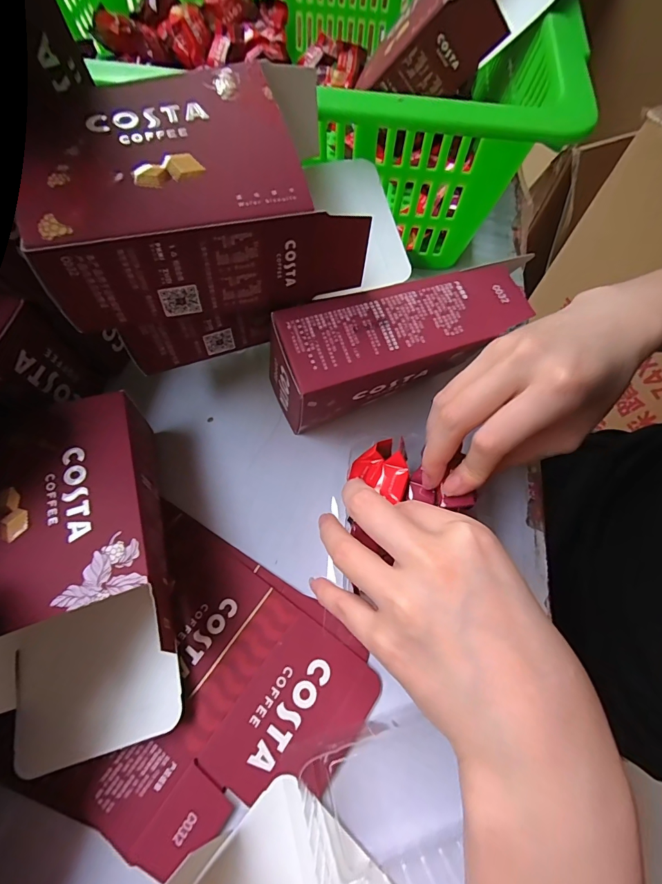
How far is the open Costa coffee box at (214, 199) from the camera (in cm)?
20.4
